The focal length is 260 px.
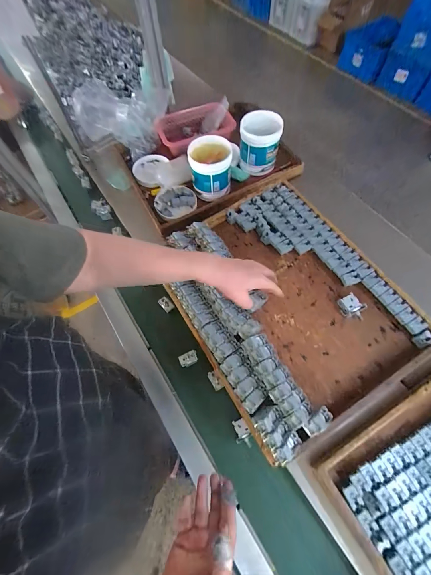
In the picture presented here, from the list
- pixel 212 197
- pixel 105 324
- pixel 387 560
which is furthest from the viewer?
pixel 212 197

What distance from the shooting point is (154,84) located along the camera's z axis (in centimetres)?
100.2

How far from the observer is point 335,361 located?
1.668 ft

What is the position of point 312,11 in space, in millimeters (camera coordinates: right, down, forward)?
(632, -1802, 1712)

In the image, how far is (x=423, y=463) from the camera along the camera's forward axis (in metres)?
0.472

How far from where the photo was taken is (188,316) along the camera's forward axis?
0.536m

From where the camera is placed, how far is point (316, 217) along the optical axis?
61.1cm

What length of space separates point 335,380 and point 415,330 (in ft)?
0.584

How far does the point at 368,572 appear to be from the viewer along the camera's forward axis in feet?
1.403

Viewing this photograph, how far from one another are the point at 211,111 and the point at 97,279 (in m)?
0.798

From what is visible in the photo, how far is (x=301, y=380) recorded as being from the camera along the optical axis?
0.499 metres

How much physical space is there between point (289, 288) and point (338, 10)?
2022 millimetres

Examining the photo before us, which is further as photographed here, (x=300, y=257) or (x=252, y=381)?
(x=300, y=257)

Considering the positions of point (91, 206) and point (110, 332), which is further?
point (91, 206)

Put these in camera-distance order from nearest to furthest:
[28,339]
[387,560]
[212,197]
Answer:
[28,339] < [387,560] < [212,197]

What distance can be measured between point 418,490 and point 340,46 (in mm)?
2819

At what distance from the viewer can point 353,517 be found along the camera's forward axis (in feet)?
1.446

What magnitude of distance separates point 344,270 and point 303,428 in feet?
1.050

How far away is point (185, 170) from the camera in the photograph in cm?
83.3

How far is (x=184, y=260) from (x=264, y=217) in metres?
0.286

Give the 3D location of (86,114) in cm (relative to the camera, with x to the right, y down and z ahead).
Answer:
(-52.0, -69.5, 105.3)

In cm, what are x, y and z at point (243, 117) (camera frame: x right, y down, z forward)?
(8.2, -49.3, 76.2)

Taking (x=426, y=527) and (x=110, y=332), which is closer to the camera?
(x=426, y=527)
